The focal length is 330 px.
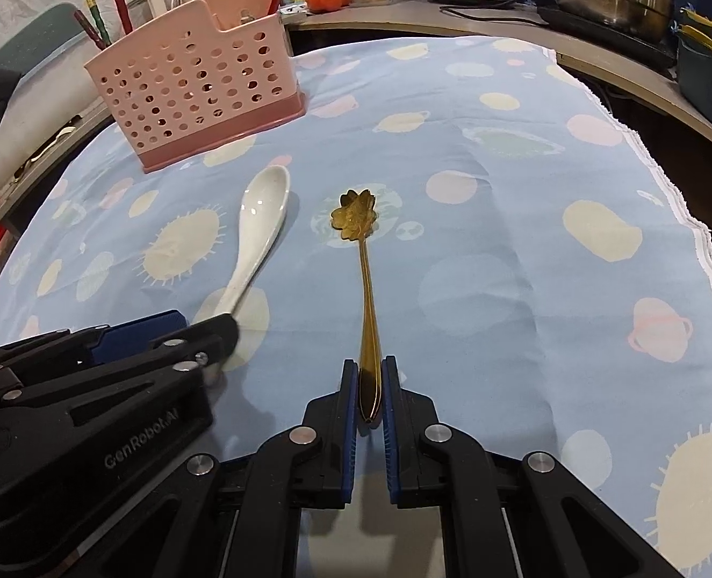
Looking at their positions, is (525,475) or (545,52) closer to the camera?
(525,475)

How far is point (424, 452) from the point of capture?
0.073 m

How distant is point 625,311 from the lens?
113mm

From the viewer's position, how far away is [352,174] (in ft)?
0.677

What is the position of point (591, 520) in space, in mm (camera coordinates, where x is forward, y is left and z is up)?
(42, -47, -48)

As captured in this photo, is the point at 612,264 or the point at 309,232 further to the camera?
the point at 309,232

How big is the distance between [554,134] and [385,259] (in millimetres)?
168

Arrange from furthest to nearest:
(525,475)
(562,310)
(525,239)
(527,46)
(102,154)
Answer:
1. (102,154)
2. (527,46)
3. (525,239)
4. (562,310)
5. (525,475)

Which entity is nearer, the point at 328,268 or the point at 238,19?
the point at 328,268

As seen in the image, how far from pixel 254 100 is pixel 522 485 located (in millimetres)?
321

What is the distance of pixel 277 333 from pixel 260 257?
0.159 ft

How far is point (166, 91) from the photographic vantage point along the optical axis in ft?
0.736

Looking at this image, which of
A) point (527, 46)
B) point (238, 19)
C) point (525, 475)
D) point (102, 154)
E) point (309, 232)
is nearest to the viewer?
point (525, 475)

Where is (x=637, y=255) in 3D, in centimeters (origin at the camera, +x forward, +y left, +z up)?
(12.5, -14.3, 1.7)

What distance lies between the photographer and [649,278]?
0.383 ft

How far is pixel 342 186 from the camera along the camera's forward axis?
0.661 ft

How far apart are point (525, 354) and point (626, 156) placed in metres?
0.183

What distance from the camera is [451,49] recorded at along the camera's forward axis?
1.014 feet

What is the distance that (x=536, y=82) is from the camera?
0.781 ft

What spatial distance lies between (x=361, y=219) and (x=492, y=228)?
68mm

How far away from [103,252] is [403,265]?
0.251m

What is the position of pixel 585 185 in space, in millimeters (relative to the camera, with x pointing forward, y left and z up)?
(160, -138, 63)

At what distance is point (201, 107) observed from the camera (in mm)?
247
